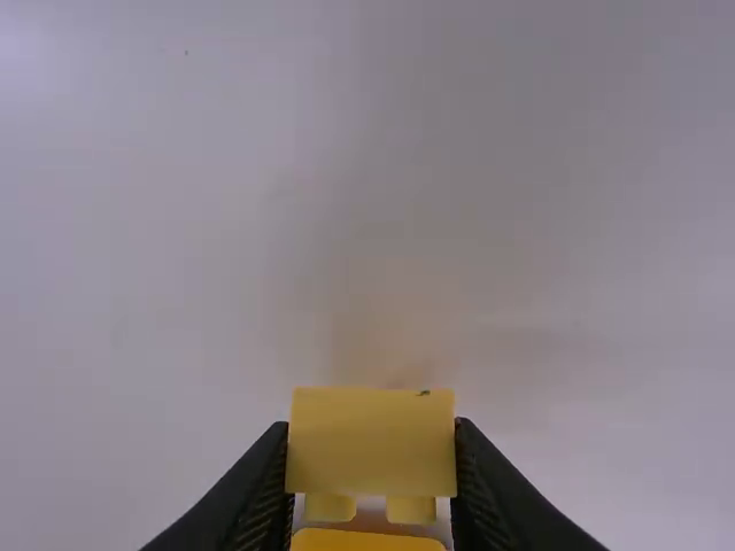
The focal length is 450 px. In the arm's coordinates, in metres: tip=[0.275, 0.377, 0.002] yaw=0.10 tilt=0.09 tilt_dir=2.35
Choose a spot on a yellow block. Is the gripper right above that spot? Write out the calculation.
Yellow block: pixel (372, 444)
Going straight down, the gripper lands at: (372, 445)
Gap right in the picture ~ 0.001 m
Gap up in the picture ~ 0.006 m
Picture right, in the arm's axes = (cos(yaw), sin(yaw)) = (cos(0.10), sin(0.10)) = (0.995, 0.100)
Picture up, in the arm's axes = (-sin(yaw), cos(yaw)) = (-0.100, 0.995)
Move = gap right * picture right + gap up * picture up = 0.001 * (0.995, 0.100) + 0.006 * (-0.100, 0.995) = (0.000, 0.006) m
Target = tip + move = (0.275, 0.377) + (0.000, 0.006) = (0.275, 0.383) m
Distance to move = sqrt(0.000**2 + 0.006**2) = 0.006 m
Lined up (within 0.02 m)? 0.006 < 0.02, so yes
